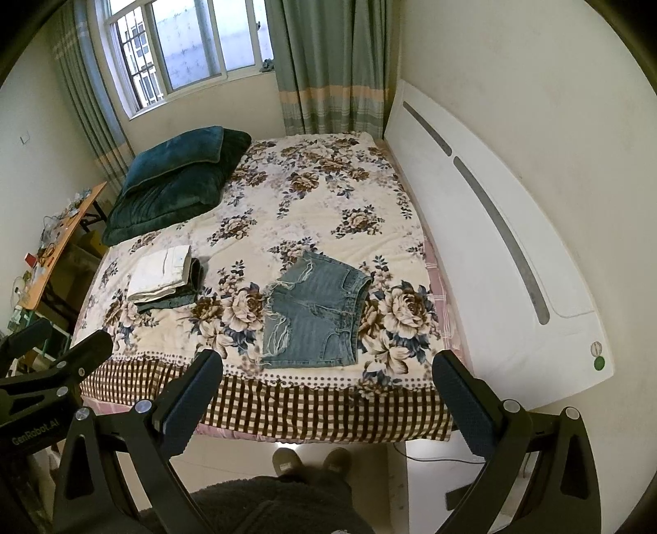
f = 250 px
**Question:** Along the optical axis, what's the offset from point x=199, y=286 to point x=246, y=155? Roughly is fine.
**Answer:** approximately 0.54 m

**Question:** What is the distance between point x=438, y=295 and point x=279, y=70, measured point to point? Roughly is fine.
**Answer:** approximately 1.71 m

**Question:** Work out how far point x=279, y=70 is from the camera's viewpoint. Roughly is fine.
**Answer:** approximately 1.28 m

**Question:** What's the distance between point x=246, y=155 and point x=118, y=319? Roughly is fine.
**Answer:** approximately 1.25 m

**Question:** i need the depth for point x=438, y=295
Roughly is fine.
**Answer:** approximately 0.87 m

